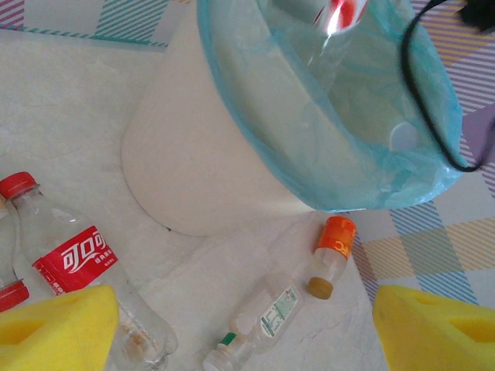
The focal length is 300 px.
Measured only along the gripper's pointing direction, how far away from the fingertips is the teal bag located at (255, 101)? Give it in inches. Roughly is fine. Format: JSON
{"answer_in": 5}
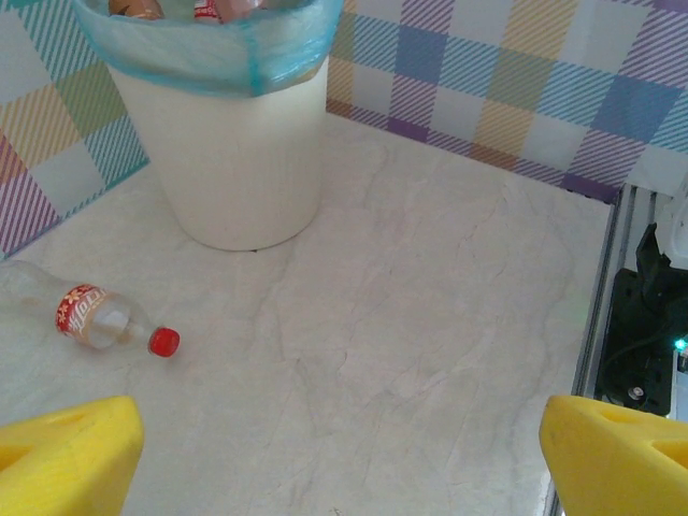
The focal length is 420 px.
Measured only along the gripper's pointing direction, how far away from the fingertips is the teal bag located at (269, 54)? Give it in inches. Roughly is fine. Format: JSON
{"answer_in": 14}
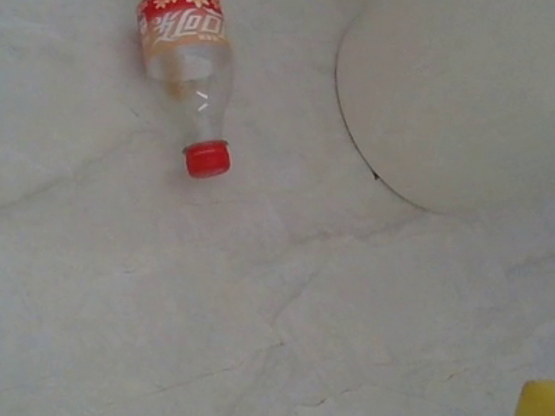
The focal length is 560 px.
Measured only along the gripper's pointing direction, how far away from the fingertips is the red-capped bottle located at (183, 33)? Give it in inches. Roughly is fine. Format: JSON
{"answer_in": 13}
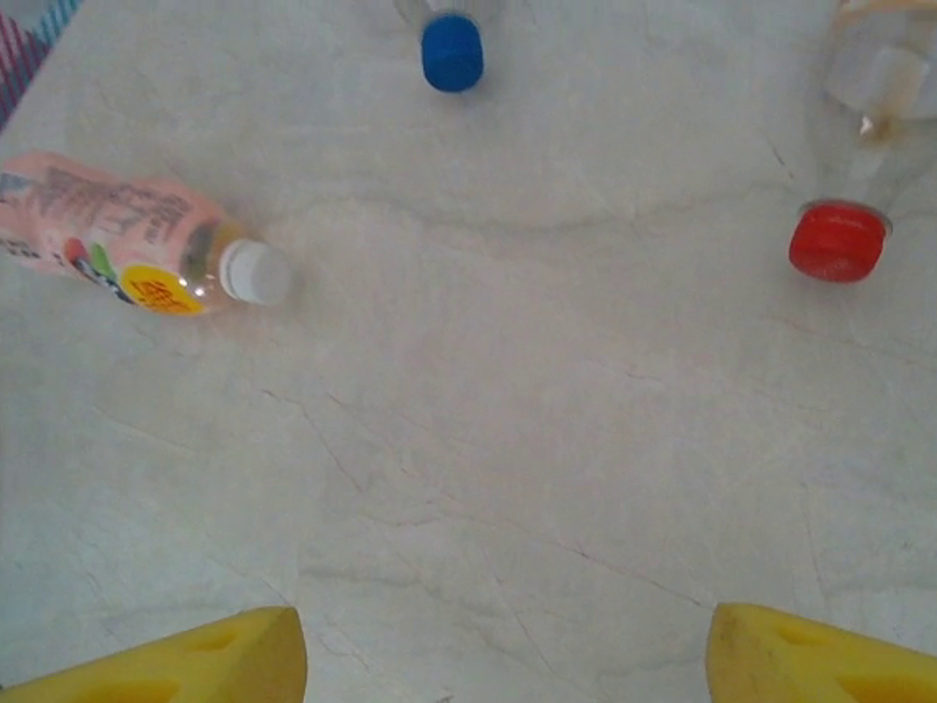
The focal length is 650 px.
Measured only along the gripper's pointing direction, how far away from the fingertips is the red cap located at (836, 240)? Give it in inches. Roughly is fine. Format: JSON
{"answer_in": 6}
